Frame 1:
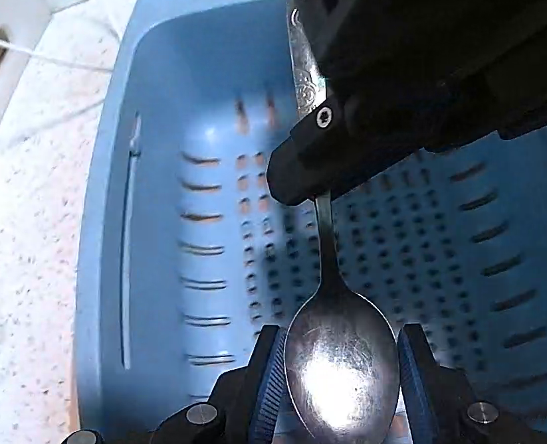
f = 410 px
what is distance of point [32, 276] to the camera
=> about 21.7 centimetres
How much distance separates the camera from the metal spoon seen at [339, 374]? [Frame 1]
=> about 11.0 centimetres
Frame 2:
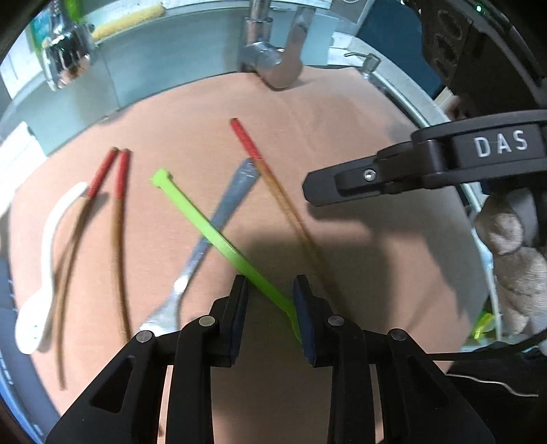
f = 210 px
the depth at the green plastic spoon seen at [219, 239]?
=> about 13.0 centimetres
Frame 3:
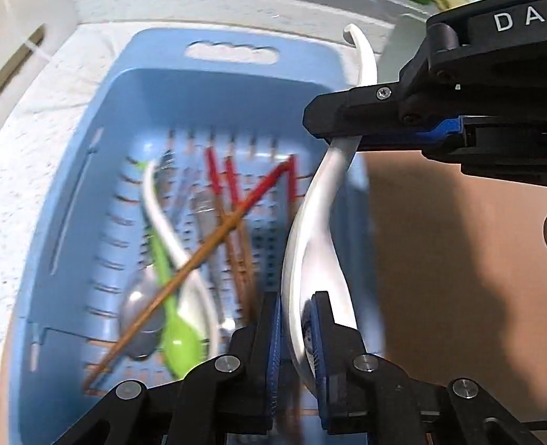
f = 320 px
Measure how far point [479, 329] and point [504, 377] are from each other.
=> about 4.9 centimetres
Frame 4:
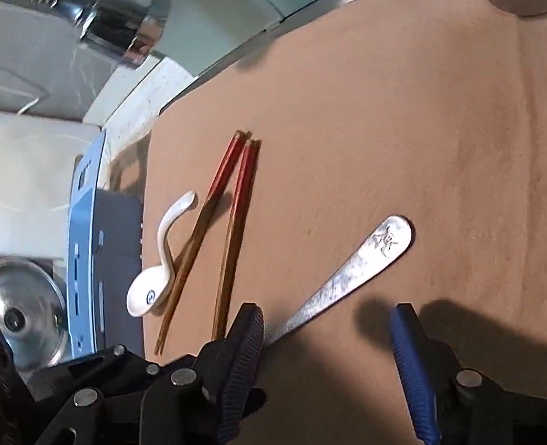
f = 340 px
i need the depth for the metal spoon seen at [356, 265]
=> about 14.7 centimetres
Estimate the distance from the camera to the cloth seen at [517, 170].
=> about 9.8 centimetres
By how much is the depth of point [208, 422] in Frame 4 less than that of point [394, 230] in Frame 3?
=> 17.0 centimetres
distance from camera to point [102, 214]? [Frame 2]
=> about 12.1 centimetres
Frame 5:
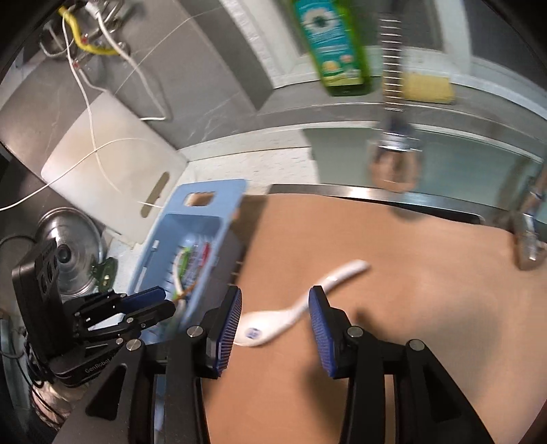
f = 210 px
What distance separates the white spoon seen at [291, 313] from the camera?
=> about 21.3 centimetres
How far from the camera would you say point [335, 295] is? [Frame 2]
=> about 13.1 centimetres
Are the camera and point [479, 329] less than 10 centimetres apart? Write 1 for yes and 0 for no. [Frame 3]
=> 0
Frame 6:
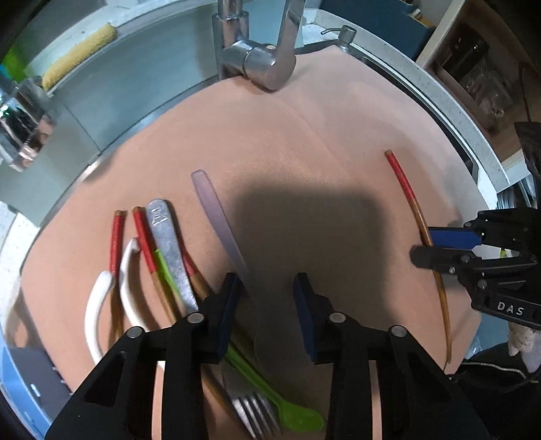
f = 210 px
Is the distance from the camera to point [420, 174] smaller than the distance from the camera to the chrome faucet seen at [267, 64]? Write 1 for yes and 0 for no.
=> 0
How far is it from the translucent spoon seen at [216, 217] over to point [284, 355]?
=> about 10.0 centimetres
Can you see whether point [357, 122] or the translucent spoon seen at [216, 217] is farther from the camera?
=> point [357, 122]
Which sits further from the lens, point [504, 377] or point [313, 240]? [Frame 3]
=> point [504, 377]
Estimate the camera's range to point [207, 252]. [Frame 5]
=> about 34.7 centimetres
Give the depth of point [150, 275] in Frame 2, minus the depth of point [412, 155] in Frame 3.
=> -15.9 centimetres
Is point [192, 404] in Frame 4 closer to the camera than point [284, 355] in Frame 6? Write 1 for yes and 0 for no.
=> 1
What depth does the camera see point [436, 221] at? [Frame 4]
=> about 12.1 centimetres
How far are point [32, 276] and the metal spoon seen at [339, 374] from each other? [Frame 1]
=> about 19.8 centimetres
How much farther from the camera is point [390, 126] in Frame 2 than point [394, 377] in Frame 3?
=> 13.5 centimetres
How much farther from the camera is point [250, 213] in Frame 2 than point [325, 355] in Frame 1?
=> 2.7 centimetres
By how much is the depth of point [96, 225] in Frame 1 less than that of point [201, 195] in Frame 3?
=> 11.8 centimetres
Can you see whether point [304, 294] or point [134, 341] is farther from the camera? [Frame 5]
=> point [304, 294]
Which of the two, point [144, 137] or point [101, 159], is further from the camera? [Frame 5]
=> point [144, 137]
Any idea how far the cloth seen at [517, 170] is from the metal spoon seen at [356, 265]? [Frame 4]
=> about 7.9 centimetres
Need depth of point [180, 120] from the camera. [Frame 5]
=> about 42.1 centimetres
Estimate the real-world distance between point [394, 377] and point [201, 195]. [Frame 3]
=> about 20.5 centimetres
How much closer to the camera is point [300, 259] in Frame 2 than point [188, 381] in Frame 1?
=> 2.2 centimetres
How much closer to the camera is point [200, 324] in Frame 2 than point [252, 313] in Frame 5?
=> 15.9 centimetres
